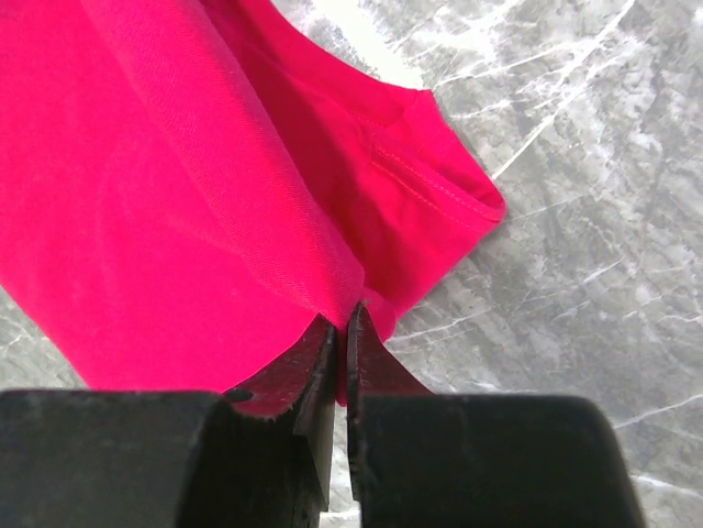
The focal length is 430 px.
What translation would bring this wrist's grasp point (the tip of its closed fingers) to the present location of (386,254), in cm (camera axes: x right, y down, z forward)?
(1.8, -2.2, 5.5)

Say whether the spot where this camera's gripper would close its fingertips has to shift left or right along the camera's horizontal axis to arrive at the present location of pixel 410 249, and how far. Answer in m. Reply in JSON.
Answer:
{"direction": "right", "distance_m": 0.029}

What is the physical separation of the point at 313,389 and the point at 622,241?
0.170 meters

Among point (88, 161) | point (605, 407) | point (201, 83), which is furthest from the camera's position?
point (88, 161)

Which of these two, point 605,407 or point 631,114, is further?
point 605,407

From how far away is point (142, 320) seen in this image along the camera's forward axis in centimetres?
24.0

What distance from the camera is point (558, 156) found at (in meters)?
0.188

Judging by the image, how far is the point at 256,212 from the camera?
15.1cm

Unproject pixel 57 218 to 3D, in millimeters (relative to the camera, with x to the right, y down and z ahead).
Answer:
(-169, -24, 240)

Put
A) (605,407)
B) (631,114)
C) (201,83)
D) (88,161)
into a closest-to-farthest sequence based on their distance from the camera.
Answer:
(201,83)
(631,114)
(605,407)
(88,161)

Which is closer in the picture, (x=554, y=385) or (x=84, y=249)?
(x=554, y=385)

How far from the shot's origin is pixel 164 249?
9.00 inches

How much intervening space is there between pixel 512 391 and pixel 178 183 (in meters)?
0.198

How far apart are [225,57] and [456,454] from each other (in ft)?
0.541

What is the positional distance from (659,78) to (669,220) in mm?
59

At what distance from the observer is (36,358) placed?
27.6cm

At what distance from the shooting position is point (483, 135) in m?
0.193

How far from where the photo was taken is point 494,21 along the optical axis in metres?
0.181

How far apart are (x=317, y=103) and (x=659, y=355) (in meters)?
0.197

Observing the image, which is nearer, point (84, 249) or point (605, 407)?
point (605, 407)

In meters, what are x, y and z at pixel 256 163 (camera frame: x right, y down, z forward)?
(-0.035, -0.034, 0.148)

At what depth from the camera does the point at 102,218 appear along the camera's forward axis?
0.232 m

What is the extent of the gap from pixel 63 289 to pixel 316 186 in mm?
165

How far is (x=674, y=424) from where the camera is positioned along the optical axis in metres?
0.205

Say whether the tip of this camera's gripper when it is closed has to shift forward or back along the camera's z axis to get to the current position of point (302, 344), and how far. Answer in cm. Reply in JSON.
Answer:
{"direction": "back", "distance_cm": 4.3}

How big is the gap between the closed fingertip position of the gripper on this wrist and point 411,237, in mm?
67

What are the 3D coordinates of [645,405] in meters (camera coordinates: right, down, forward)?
(0.137, 0.069, 0.206)
